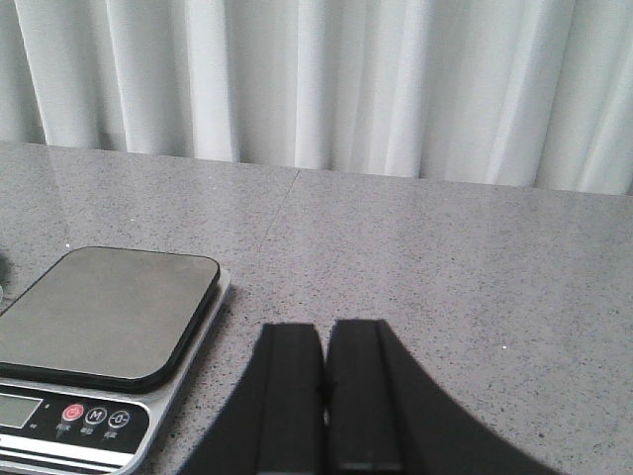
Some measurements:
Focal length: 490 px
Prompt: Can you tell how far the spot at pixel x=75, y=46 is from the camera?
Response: Roughly 27.7 inches from the viewpoint.

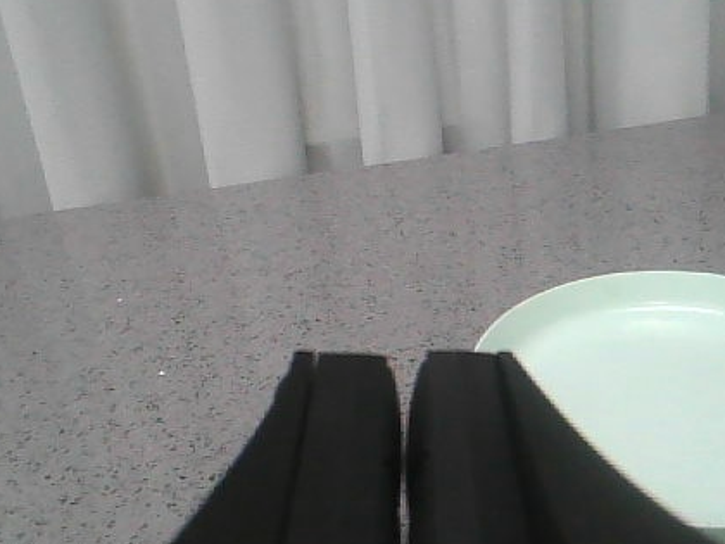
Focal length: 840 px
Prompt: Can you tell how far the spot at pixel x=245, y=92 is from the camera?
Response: Roughly 27.3 inches from the viewpoint.

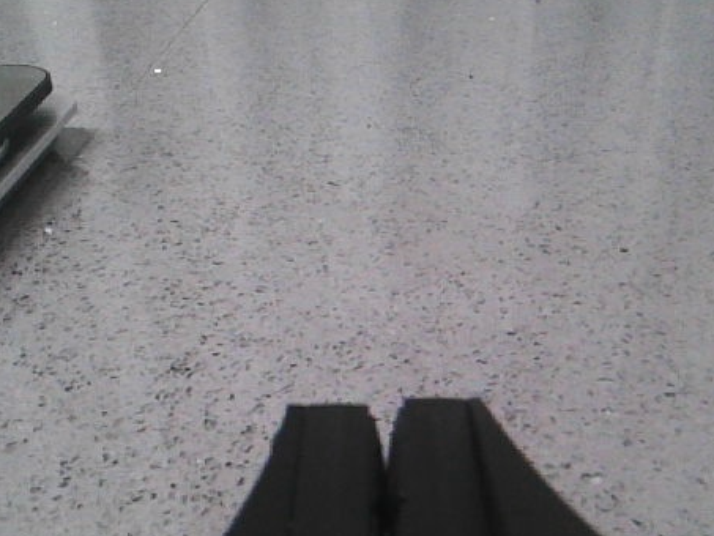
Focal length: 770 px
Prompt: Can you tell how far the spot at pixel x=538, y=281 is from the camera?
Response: Roughly 10.9 inches from the viewpoint.

